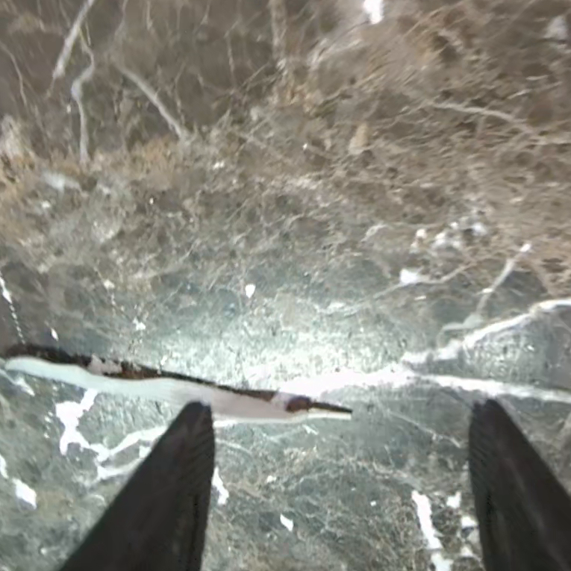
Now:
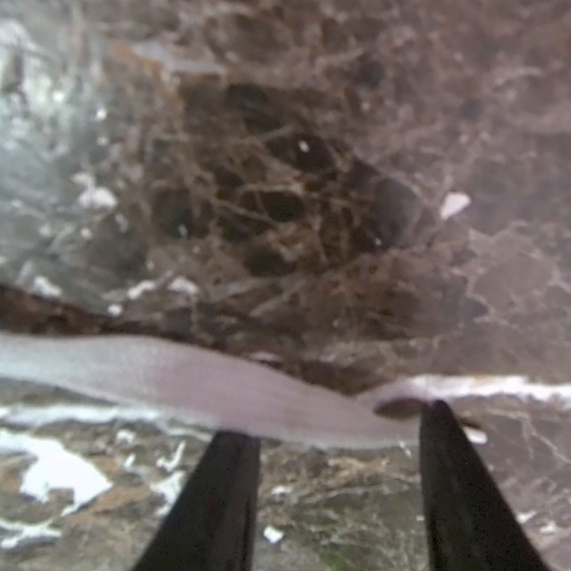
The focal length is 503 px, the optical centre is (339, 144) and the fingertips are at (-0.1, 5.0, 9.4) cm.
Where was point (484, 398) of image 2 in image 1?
[339, 390]
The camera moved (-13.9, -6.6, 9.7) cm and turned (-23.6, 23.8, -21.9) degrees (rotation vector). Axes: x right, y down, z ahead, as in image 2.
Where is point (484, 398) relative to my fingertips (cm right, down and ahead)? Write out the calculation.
Match in image 1: (339, 390)
Lens distortion: small
With the camera's turn undone = (339, 390) rotated by (23.6, -23.8, 21.9) degrees = (74, 123)
Parallax in x = 74 - 484 = -410 px
Pixels from centre = 74 - 339 = -265 px
Depth = (focal length * move right - pixels from centre * move ahead) / parallax = (503 * (-13.9) - (-265) * 9.7) / (-410) = (-6991.7 - (-2570.5)) / (-410) = -4421.2 / (-410) = 10.8 cm
Right of the camera ~ 3.1 cm
Down from the camera ~ 5.1 cm
Offset = (right, down, depth) - fingertips = (3.1, 5.1, 10.8) - (-0.1, 5.0, 9.4) = (3.2, 0.1, 1.4) cm
If I closed now, would that point be between the fingertips? maybe
